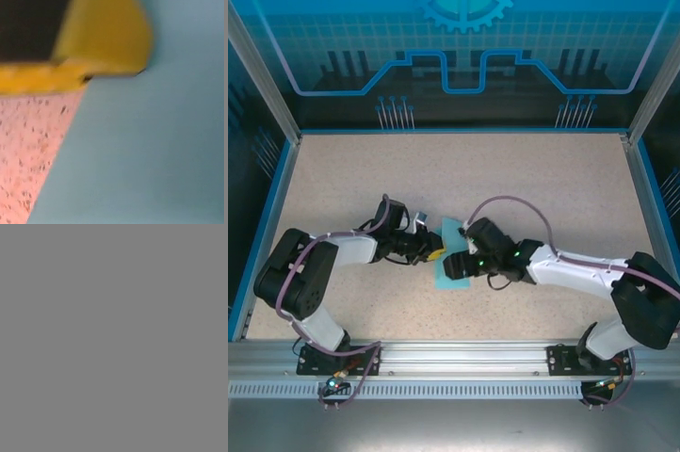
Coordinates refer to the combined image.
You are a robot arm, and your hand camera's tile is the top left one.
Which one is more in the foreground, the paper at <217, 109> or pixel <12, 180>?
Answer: paper at <217, 109>
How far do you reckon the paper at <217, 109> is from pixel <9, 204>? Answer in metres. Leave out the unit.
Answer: 0.131
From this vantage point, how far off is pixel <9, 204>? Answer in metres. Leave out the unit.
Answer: 0.208
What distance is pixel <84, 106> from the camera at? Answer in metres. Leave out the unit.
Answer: 0.195
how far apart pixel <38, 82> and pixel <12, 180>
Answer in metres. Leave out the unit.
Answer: 0.107
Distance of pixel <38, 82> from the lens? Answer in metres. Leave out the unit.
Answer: 0.122
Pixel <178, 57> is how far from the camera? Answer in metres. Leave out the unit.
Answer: 0.175
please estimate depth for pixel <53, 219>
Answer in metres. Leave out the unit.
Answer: 0.194
